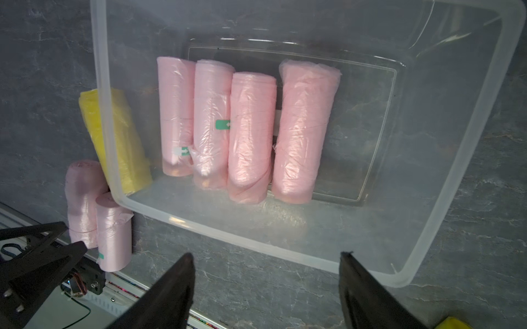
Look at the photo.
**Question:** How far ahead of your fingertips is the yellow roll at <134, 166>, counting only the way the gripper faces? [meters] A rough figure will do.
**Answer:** ~0.16 meters.

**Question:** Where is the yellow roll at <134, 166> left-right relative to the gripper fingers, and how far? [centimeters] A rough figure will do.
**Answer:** 18 centimeters to the left.

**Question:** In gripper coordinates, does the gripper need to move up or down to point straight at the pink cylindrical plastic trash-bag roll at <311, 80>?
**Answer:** Up.

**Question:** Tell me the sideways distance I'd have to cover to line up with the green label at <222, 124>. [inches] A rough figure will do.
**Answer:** 2 inches to the left.

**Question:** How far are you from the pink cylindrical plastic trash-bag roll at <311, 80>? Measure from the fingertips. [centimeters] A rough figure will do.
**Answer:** ~14 centimeters.

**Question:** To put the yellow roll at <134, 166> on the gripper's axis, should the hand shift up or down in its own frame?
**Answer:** Down.

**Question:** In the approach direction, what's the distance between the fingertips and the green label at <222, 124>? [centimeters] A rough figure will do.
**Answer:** ~13 centimeters.

